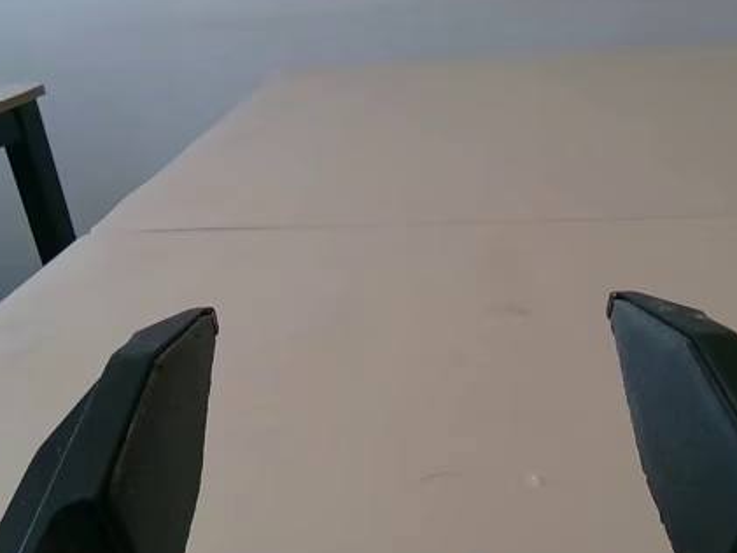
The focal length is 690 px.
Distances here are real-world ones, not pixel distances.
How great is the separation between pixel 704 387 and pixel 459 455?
0.527 ft

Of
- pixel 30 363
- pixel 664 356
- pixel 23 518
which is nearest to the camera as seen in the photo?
pixel 23 518

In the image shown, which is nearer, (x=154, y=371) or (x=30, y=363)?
(x=154, y=371)

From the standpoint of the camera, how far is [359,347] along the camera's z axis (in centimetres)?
31.2

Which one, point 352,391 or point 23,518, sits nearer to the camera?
point 23,518

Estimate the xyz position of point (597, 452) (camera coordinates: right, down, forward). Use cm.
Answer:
(8.0, 6.2, 24.1)

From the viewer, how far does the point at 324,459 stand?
0.244 m

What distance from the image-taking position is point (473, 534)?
0.209 meters

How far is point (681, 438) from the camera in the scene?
0.096 metres

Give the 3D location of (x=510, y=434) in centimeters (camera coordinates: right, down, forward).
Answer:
(5.2, 5.8, 25.2)

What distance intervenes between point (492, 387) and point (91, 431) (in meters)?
0.213

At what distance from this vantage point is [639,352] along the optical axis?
111 millimetres

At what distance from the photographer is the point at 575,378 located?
0.283 m

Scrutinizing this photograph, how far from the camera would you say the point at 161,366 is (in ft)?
0.324

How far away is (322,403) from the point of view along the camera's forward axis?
0.275 metres

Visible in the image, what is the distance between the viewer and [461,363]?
0.298 meters

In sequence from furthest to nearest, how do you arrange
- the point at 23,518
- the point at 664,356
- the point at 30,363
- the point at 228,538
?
the point at 30,363, the point at 228,538, the point at 664,356, the point at 23,518

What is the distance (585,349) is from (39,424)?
0.751 ft

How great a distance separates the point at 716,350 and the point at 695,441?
13 mm

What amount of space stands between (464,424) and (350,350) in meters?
0.072

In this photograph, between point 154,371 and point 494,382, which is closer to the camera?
point 154,371

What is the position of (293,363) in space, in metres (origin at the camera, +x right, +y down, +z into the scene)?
(-0.033, 0.038, 0.304)
